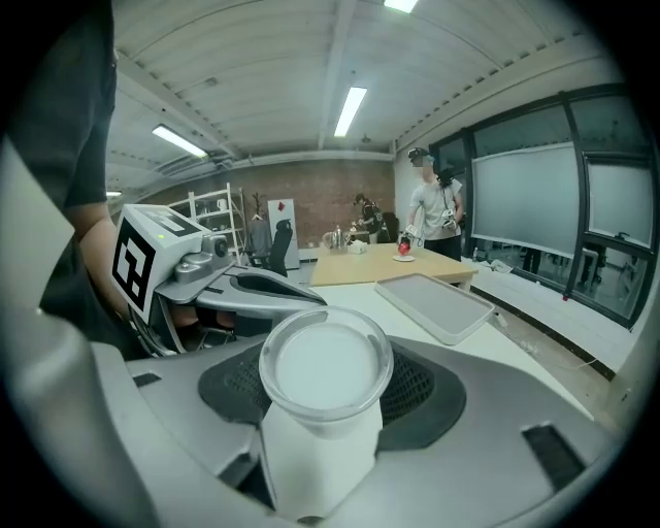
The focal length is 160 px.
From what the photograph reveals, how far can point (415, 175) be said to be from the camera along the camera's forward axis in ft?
9.454

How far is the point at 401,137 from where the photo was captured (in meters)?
2.835

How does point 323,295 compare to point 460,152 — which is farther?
point 460,152

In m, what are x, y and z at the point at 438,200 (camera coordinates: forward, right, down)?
(1.189, 0.968, -0.538)

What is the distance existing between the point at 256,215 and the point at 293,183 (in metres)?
1.188

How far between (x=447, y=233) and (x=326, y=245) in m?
1.134

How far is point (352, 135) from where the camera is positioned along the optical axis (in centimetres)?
289.3

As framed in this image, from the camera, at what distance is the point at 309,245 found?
3.928 m

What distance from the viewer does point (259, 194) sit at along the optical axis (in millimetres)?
3449

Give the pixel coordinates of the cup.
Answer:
[325,364]

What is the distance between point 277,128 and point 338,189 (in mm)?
1906

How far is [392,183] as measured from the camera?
12.212 ft

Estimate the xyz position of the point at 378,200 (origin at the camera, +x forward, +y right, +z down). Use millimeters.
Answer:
(3814, 1249, -1555)

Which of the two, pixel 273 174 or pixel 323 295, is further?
pixel 273 174

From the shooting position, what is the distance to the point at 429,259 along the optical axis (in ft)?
3.363

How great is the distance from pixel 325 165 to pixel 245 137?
187.9 centimetres

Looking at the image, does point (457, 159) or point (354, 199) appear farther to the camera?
point (354, 199)

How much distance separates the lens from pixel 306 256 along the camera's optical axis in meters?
3.984
